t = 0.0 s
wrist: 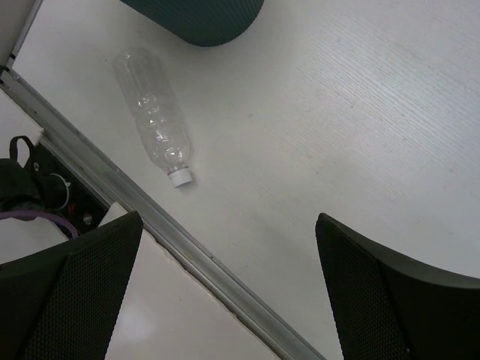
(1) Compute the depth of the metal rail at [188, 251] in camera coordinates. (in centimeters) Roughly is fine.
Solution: 47
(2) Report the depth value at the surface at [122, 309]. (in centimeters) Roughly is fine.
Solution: 51
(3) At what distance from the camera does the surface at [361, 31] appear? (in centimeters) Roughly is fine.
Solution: 37
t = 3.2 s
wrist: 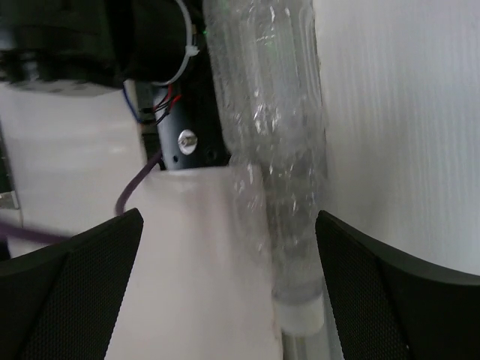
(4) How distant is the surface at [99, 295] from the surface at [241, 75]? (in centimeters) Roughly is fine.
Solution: 16
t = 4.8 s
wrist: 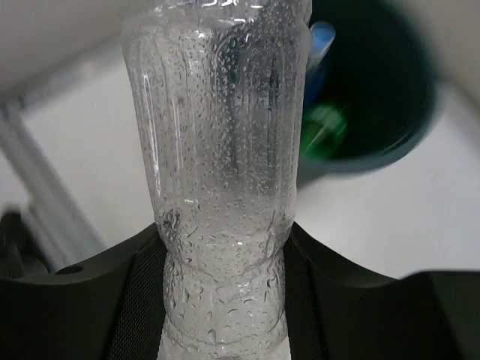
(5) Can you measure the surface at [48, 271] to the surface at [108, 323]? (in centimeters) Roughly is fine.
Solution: 44
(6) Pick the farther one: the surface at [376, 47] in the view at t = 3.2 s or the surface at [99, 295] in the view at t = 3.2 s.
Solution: surface at [376, 47] in the view at t = 3.2 s
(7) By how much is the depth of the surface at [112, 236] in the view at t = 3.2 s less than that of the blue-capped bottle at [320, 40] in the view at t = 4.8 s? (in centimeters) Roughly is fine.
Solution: 20
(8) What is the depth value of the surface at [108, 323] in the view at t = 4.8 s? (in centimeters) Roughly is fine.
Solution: 7
